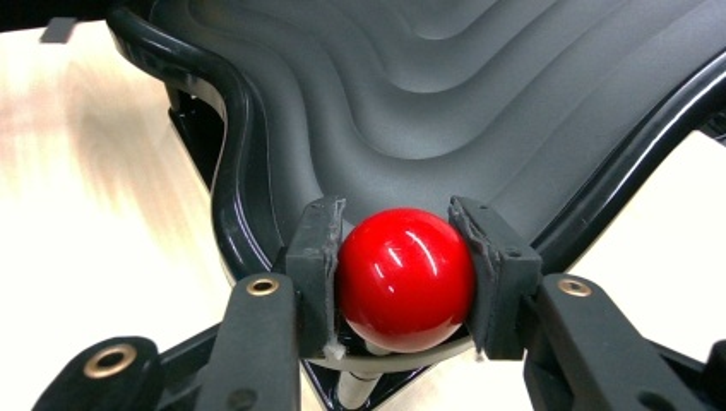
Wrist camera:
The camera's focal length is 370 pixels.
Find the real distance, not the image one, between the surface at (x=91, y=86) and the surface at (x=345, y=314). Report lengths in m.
0.351 m
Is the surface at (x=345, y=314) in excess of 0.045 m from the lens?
yep
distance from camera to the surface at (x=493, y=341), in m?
0.077 m
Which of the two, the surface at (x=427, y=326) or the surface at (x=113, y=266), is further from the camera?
the surface at (x=113, y=266)
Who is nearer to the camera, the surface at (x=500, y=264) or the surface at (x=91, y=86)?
the surface at (x=500, y=264)
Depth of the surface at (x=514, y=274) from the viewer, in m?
0.073 m
